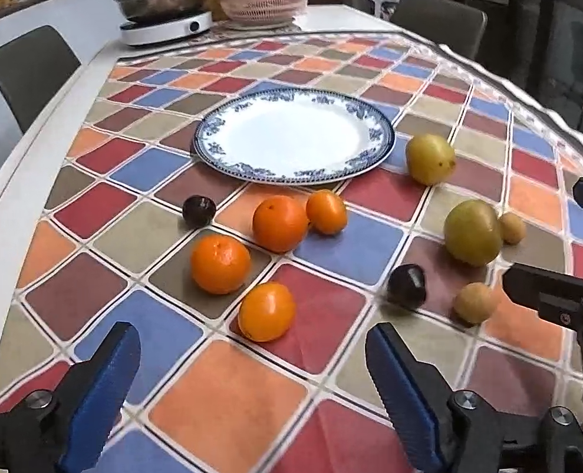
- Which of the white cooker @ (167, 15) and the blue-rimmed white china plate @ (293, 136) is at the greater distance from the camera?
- The white cooker
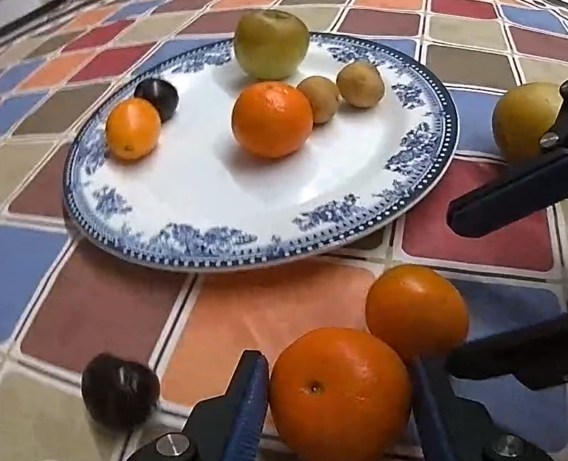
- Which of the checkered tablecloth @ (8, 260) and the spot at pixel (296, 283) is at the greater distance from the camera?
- The checkered tablecloth @ (8, 260)
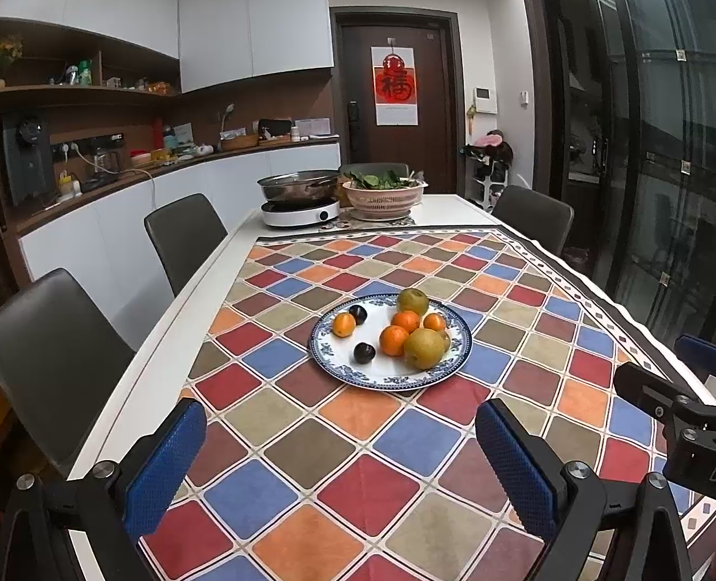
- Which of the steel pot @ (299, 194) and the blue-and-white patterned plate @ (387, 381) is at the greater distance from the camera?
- The steel pot
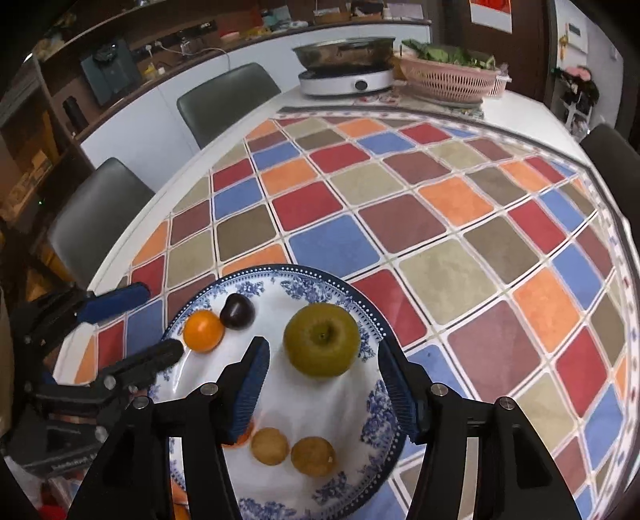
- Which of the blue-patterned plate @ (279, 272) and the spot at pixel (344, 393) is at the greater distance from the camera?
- The blue-patterned plate @ (279, 272)
